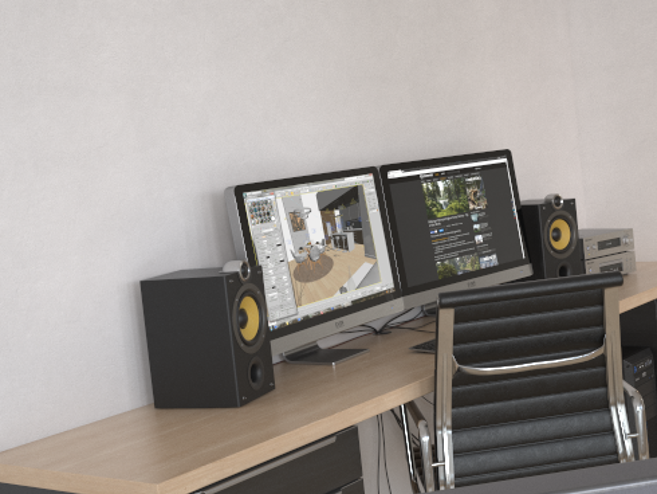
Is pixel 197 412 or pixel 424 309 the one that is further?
pixel 424 309

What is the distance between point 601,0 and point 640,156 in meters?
0.66

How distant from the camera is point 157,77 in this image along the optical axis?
3.16m

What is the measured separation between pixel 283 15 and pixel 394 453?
1.46 metres

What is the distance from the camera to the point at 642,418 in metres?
2.98

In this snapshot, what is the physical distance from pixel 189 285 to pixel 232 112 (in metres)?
0.64

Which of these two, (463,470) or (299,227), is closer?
(463,470)

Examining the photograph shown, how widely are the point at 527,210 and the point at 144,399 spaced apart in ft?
5.73

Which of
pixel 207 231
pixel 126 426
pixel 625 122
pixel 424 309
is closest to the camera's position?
pixel 126 426

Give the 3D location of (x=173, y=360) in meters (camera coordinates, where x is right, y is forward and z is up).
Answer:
(-0.38, 3.00, -0.28)

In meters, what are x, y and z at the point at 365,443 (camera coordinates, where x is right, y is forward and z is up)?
(0.12, 3.80, -0.62)

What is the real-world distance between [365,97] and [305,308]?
2.82 feet

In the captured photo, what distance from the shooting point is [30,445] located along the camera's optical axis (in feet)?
9.22

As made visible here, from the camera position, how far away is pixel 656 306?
418cm

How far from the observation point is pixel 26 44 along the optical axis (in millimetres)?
2852

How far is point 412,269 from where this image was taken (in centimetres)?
379

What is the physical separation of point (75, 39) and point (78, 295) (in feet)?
2.06

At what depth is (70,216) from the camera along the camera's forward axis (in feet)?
9.64

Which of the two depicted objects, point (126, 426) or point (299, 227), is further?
point (299, 227)

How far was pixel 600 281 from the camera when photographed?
2826 mm

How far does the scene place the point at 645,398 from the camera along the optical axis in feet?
13.5

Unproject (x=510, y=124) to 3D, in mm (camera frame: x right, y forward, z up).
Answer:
(701, 4543, 474)

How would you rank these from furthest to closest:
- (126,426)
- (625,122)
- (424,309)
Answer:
(625,122)
(424,309)
(126,426)
